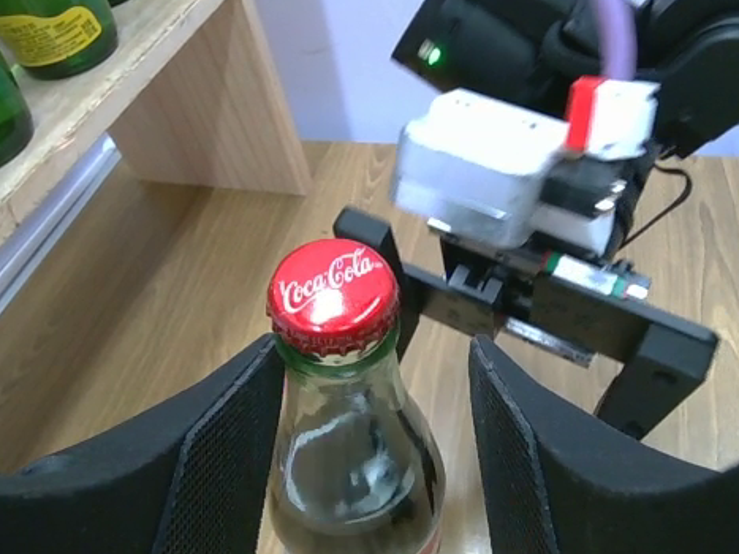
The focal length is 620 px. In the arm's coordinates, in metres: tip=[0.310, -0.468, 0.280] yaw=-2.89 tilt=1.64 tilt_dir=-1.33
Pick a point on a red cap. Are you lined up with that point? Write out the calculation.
Red cap: at (334, 292)
Going straight down, the gripper lands at: (373, 349)
Gap right in the image: about -0.004 m
Gap up in the image: about -0.002 m
Image right, in the arm's axes = (cos(yaw), sin(yaw)) = (cos(-2.89), sin(-2.89)) = (-0.969, -0.249)
Image up, in the arm's axes = (-sin(yaw), cos(yaw)) = (0.249, -0.969)
Move = gap right * image right + gap up * image up = -0.004 * (-0.969, -0.249) + (-0.002) * (0.249, -0.969) = (0.003, 0.003) m
Goal = tip + move = (0.310, -0.468) + (0.003, 0.003) = (0.313, -0.465) m
Distance to move = sqrt(0.003^2 + 0.003^2) = 0.004 m
Lined up (within 0.02 m)? 0.004 < 0.02, so yes
